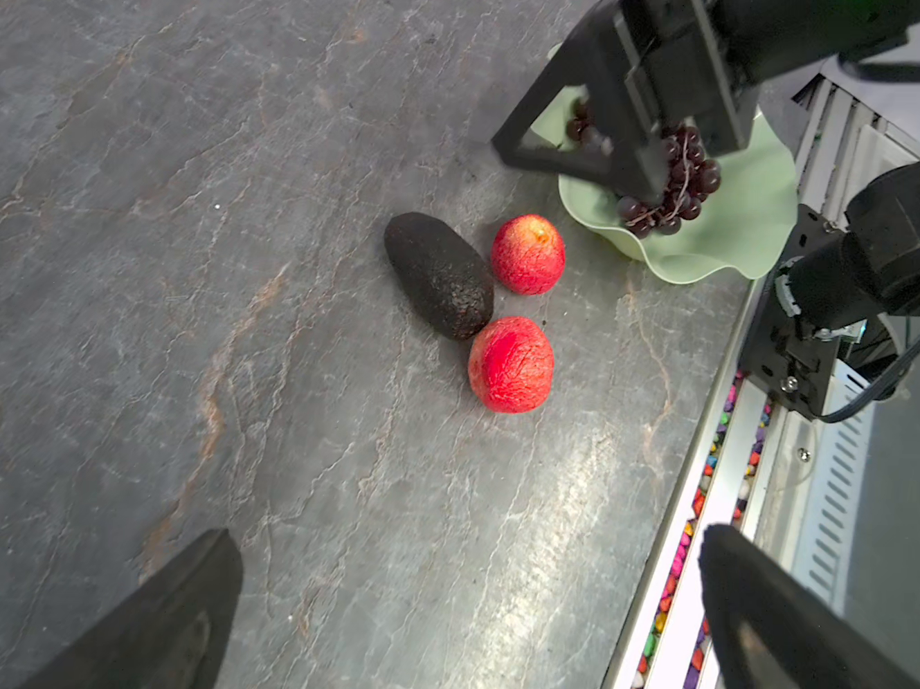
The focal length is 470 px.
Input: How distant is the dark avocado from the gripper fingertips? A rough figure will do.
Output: About 21 centimetres.
